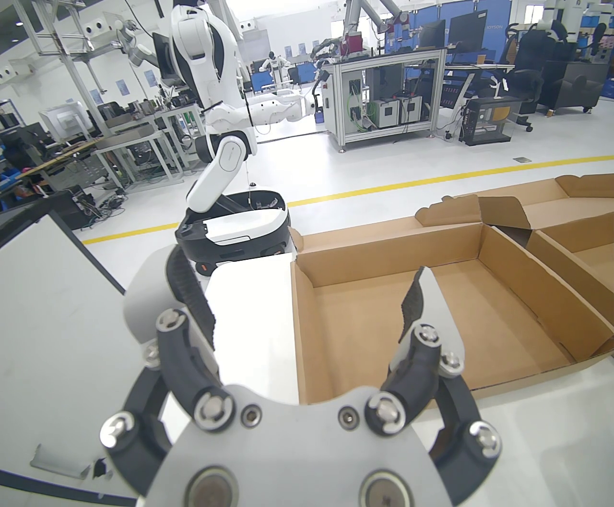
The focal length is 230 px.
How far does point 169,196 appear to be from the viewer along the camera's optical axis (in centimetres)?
279.2

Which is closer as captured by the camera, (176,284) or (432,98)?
(176,284)

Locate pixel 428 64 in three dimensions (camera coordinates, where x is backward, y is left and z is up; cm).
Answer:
(-253.3, -150.8, 225.8)

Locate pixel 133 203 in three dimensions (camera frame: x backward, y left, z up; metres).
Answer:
(-2.863, 2.137, 0.682)

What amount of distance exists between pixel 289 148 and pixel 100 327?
3429 mm

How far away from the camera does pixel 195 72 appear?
861 mm

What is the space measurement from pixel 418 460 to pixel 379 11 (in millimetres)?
4292

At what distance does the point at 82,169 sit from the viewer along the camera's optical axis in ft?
10.559

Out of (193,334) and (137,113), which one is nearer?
(193,334)

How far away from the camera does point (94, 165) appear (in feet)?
11.150

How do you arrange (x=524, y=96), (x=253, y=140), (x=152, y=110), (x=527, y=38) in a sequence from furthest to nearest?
(x=152, y=110), (x=524, y=96), (x=527, y=38), (x=253, y=140)

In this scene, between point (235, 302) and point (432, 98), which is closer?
point (235, 302)

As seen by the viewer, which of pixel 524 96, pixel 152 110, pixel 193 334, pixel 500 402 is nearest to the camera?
pixel 193 334

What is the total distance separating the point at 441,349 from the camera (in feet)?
0.248

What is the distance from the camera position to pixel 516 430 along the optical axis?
0.206 m

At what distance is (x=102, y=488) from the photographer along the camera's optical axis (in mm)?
275

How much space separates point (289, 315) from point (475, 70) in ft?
11.690

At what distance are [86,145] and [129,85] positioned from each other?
2.420 meters

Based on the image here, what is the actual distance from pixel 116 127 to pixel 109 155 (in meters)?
0.412

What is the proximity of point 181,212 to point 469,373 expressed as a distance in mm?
2679

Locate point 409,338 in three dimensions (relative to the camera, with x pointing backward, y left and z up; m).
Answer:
(-0.080, -0.039, -0.029)

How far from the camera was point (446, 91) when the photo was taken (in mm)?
2680

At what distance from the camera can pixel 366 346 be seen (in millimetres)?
303
